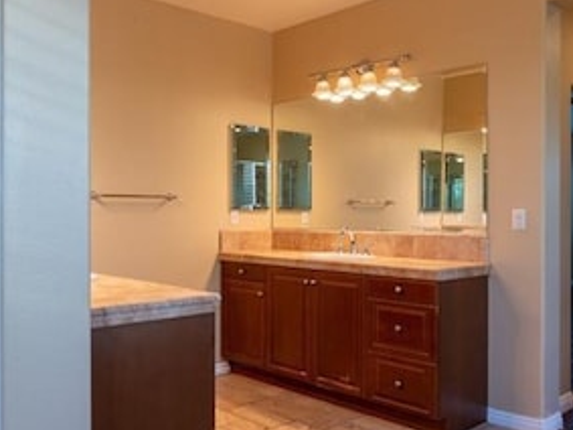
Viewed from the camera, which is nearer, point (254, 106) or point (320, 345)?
point (320, 345)

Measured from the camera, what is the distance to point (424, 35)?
13.0 ft

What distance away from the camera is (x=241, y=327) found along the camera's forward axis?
14.4 feet

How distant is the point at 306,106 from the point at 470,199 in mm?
1531

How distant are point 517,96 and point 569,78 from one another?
624 mm

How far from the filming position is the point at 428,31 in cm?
394

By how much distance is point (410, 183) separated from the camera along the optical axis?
4256 mm

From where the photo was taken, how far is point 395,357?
348cm

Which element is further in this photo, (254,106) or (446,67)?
(254,106)

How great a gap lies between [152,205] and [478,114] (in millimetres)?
2169

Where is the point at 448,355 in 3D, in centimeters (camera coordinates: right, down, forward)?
(85, 76, 337)

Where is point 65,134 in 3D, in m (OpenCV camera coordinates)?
(-0.63, -0.23, 1.63)

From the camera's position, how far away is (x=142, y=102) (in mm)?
4043

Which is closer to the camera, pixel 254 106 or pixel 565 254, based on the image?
pixel 565 254

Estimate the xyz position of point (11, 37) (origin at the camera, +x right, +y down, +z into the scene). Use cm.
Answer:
(-73, -47, 152)

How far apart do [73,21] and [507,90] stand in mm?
2691

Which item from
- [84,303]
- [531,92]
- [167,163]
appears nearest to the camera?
[84,303]

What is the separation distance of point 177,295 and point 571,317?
3274 mm

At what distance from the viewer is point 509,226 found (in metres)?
3.61

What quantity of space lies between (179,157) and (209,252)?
75cm

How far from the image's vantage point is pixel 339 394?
3.84 m

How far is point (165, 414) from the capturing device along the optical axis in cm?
199

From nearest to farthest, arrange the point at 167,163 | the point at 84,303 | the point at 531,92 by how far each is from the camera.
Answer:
the point at 84,303, the point at 531,92, the point at 167,163
